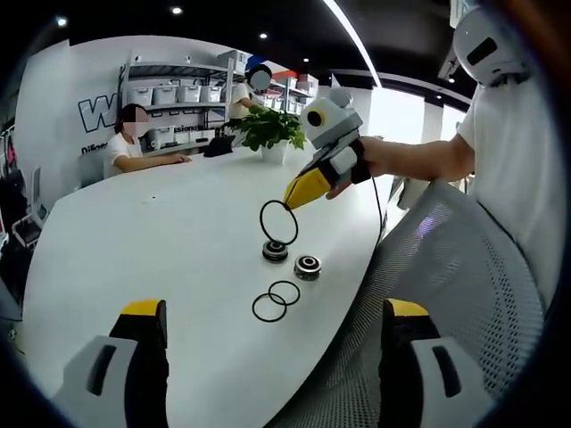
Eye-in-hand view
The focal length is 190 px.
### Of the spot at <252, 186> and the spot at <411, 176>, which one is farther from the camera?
the spot at <252, 186>

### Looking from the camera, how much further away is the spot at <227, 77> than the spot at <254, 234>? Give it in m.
~1.673 metres

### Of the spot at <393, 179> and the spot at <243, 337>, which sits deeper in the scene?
the spot at <393, 179>

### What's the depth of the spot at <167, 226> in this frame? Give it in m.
~0.368 metres

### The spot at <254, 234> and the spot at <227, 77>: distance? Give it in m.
~2.698 metres

